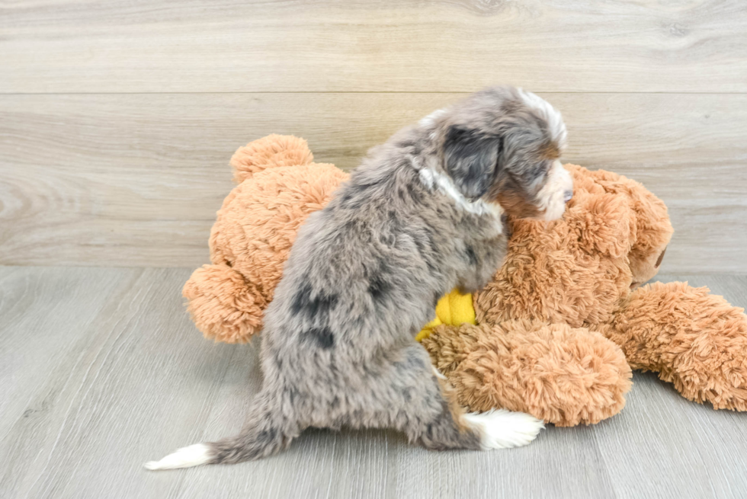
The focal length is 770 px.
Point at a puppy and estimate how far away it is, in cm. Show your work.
Pixel: (399, 282)
Endpoints: (237, 462), (530, 93)
Size in the image = √((530 − 237)² + (462 − 93)²) = 471 px
True size ≈ 36.0 cm
Distance from the camera = focal length × true size / size in the image = 770 × 36.0 / 471 = 58.9 cm
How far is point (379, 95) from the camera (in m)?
0.752
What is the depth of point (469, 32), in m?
0.718
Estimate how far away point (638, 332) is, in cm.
66.5
